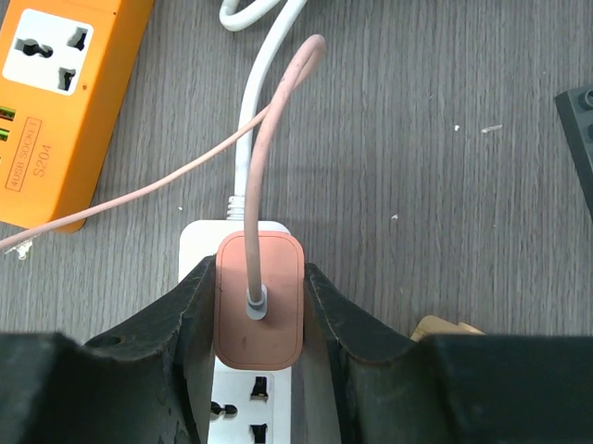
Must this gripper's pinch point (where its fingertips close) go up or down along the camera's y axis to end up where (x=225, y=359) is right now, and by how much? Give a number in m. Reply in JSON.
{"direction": "down", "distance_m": 0.024}

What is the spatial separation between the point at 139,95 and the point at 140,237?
0.241ft

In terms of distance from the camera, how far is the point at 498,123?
0.211m

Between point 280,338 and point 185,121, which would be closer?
point 280,338

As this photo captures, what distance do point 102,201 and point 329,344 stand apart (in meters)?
0.164

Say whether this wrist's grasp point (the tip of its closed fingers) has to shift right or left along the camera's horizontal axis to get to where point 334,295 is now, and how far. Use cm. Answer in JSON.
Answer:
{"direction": "right", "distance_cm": 2.4}

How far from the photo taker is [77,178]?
0.175 metres

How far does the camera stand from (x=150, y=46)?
0.204m

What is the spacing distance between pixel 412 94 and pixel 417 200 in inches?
2.14

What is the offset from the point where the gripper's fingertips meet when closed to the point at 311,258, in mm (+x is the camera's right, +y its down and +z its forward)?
(21, 1, 52)

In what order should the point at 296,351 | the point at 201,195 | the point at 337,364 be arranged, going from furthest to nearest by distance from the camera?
the point at 201,195 > the point at 296,351 > the point at 337,364

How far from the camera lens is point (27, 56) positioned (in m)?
0.169

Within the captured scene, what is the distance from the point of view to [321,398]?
89 mm

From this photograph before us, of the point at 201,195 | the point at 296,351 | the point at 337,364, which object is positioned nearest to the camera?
the point at 337,364

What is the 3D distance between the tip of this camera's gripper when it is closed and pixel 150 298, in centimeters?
7.8

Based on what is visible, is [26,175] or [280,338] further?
[26,175]

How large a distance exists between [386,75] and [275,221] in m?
0.095

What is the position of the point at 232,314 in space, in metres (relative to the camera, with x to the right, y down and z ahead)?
(-0.020, 0.028, 0.120)

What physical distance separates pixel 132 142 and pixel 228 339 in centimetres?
12.8

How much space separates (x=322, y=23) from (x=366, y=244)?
11.7 cm

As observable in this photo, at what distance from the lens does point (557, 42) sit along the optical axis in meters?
0.215

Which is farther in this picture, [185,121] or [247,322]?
[185,121]

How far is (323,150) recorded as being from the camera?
20.5cm

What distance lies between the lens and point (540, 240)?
0.208 metres

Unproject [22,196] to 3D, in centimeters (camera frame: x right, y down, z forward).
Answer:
(-11.9, -1.1, 16.5)

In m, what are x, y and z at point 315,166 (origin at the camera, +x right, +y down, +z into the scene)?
(0.009, -0.028, 0.204)

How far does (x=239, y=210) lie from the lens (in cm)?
18.1
